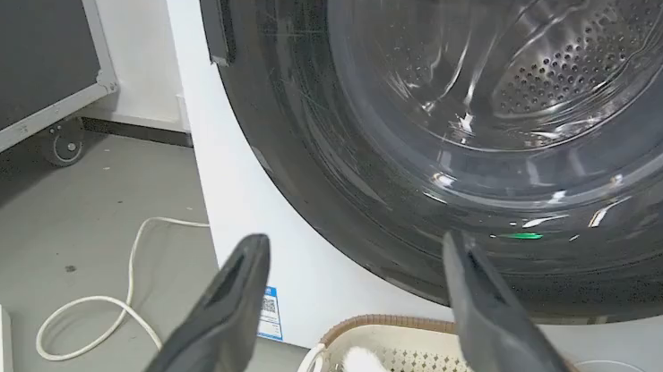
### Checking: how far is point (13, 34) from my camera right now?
Approximately 93.5 centimetres

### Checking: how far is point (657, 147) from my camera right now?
Approximately 34.0 centimetres

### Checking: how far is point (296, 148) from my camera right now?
Approximately 40.5 centimetres

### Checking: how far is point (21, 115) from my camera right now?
Approximately 97.5 centimetres

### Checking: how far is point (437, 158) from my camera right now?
Approximately 43.3 centimetres

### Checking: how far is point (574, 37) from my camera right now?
Approximately 35.0 centimetres

